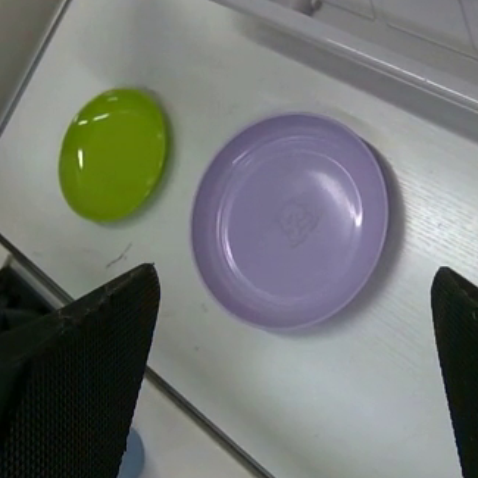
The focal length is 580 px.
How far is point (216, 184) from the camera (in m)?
0.569
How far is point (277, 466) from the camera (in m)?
0.504
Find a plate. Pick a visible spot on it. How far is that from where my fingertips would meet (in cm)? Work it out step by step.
Where the fingertips would meet: pixel (293, 277), depth ≈ 14.9 cm
Plate: pixel (291, 199), depth ≈ 54.4 cm
Ahead = object depth - fingertip depth = 54.4 - 14.9 = 39.5 cm
Right of the fingertips ≈ -1.7 cm
Down from the fingertips ≈ -2.3 cm
Distance = √(ahead² + right² + down²) = √(39.5² + (-1.7)² + (-2.3)²) = 39.6 cm
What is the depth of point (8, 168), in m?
0.723
